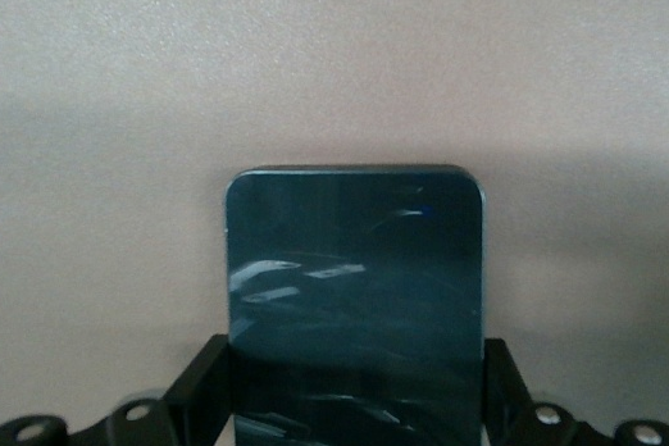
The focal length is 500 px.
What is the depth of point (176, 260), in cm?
15.2
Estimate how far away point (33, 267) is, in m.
0.15
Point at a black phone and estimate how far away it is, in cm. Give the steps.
Location: (356, 260)
Endpoints: (230, 312), (481, 312)
Apparent span = 481 - 230 = 251 px
Real span ≈ 7.2 cm
Distance from the camera = focal length · real span / apparent span = 500 · 7.2 / 251 = 14.3 cm
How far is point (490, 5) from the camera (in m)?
0.15
